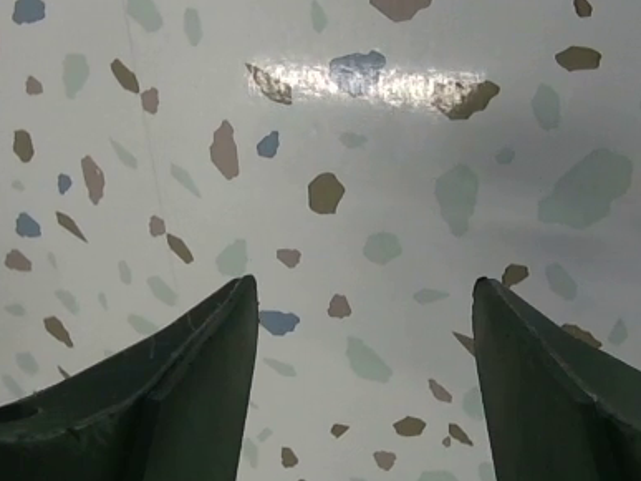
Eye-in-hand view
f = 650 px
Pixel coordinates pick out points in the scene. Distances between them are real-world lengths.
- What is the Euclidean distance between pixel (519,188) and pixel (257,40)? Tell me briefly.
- About 89 mm apart.
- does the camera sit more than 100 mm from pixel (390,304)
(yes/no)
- yes
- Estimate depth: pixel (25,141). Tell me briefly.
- The depth is 277 mm.
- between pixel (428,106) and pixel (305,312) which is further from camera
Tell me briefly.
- It would be pixel (305,312).
